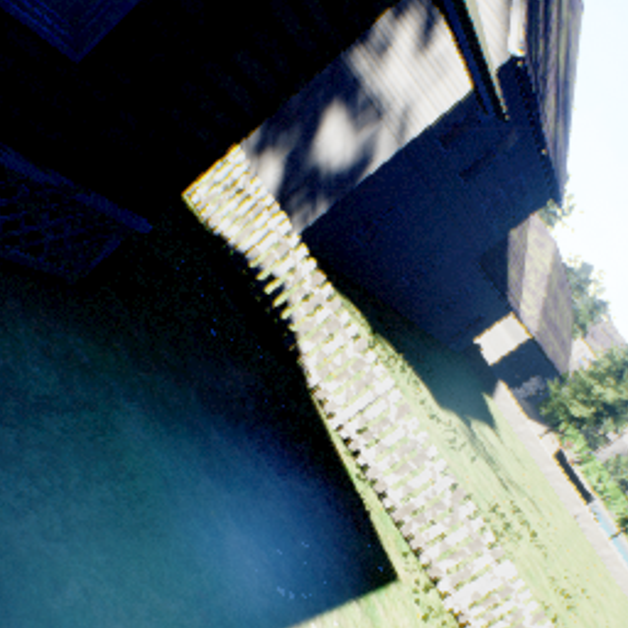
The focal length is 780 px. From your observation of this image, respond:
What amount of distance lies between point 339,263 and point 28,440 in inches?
720

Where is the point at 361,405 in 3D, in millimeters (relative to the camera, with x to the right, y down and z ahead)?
(813, 1568, 13035)

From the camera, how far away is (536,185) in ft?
89.6

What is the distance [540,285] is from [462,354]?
9.46 metres

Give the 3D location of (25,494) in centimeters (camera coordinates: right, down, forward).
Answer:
(-209, 133, 574)

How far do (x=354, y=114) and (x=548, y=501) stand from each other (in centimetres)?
1955

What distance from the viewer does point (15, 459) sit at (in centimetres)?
591

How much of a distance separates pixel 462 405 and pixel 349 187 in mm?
11013

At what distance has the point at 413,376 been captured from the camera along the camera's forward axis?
77.5 feet

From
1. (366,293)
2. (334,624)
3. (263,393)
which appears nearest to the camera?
(334,624)

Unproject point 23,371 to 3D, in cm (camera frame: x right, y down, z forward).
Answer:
(-243, 53, 687)

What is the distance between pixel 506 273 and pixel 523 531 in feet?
49.1

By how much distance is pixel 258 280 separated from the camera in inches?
561

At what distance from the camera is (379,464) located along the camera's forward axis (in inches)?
501

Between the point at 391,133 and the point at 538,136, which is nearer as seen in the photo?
the point at 391,133

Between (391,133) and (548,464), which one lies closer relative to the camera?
(391,133)

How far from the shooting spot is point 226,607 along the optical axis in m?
6.79

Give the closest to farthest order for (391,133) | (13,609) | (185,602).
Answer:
1. (13,609)
2. (185,602)
3. (391,133)

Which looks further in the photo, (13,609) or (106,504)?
(106,504)

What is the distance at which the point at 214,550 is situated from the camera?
24.0ft

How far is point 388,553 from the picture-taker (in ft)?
37.2

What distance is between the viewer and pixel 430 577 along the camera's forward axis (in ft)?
39.7

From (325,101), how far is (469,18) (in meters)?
15.8
